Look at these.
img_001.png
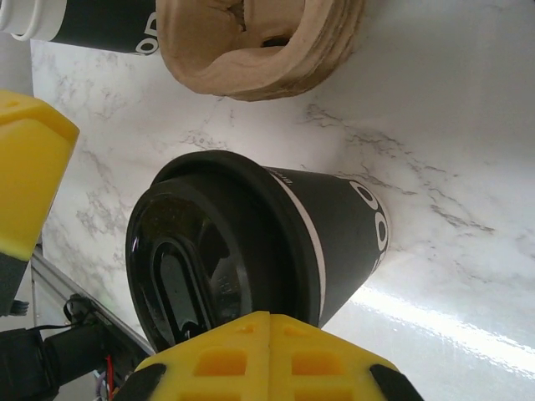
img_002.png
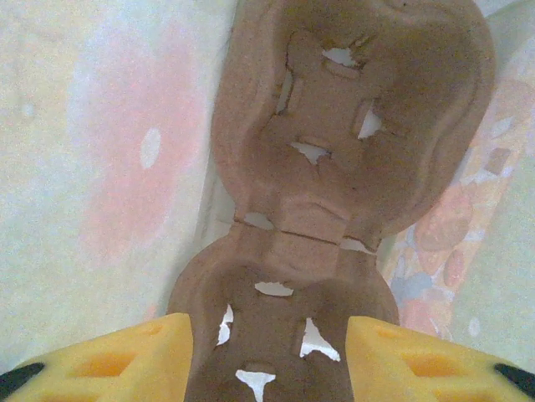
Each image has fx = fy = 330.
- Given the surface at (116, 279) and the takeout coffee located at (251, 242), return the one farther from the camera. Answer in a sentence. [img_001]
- It's the surface at (116, 279).
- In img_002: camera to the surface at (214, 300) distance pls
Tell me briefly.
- About 16.1 centimeters.
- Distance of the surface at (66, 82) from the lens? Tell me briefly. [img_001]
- Estimated at 45.3 centimeters.
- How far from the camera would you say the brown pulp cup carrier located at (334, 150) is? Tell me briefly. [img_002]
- 17.4 centimeters.
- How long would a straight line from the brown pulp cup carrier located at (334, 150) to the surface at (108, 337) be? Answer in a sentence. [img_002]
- It comes to 13.6 centimeters.
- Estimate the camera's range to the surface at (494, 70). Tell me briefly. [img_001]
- Somewhere near 14.9 centimeters.
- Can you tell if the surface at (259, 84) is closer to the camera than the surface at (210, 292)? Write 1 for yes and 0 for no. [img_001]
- 0
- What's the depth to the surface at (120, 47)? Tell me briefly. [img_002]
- About 17.1 centimeters from the camera.
